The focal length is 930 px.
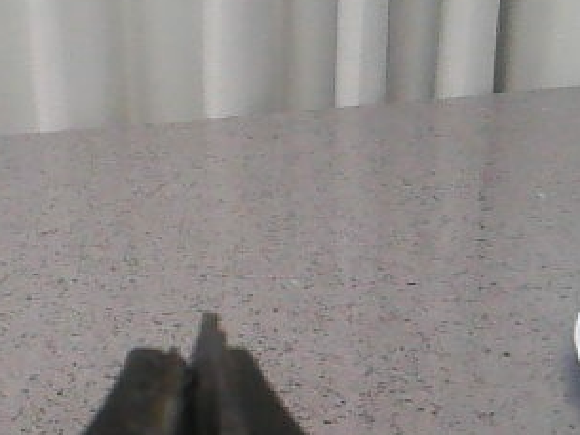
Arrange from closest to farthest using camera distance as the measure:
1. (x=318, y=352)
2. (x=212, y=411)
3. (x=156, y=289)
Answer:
1. (x=212, y=411)
2. (x=318, y=352)
3. (x=156, y=289)

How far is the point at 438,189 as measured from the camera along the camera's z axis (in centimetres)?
61.0

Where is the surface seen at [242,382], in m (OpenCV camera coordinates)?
(-0.005, 0.019, 0.107)

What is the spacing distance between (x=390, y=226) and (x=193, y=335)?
16.1 cm

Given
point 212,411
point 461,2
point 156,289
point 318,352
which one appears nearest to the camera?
point 212,411

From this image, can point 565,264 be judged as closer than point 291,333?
No

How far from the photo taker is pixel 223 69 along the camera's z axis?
28.55 inches

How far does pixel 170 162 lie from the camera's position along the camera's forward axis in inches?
25.70

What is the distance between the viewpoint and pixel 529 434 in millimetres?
385

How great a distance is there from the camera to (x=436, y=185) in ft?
2.023

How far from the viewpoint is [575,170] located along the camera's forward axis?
0.640 m

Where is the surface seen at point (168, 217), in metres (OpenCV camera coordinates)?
(-0.075, 0.000, 0.571)

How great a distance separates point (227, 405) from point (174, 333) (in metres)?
0.354

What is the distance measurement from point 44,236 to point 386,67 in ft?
1.126

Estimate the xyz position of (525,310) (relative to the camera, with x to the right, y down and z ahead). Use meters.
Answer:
(0.114, 0.045, 0.472)

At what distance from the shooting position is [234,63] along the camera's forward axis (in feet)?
2.390

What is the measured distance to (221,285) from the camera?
492mm

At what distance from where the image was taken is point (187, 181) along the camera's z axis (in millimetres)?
624

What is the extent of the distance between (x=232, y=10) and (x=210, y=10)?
0.018 metres

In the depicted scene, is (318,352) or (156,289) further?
(156,289)

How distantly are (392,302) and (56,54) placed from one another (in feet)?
1.150

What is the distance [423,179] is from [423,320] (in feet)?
0.589
